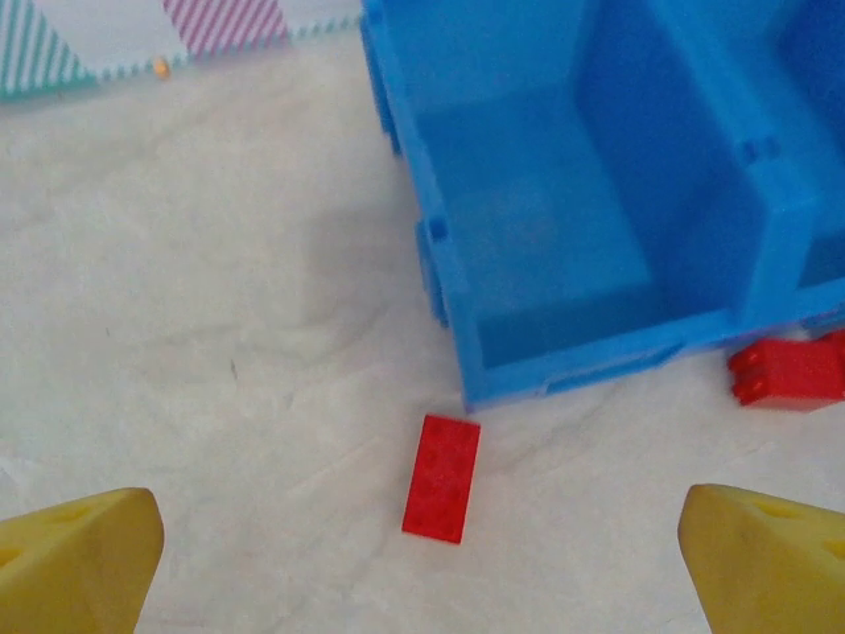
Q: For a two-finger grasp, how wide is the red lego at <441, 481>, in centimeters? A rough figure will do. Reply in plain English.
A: Edge to edge, the red lego at <441, 481> spans 3 cm.
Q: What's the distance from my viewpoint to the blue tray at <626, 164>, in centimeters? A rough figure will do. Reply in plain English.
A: The blue tray at <626, 164> sits 32 cm from the camera.
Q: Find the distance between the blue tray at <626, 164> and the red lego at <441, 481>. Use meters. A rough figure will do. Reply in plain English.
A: distance from the blue tray at <626, 164> to the red lego at <441, 481> is roughly 0.22 m
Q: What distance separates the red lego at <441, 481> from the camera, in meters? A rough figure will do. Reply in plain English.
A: Looking through the camera, the red lego at <441, 481> is about 0.28 m away.
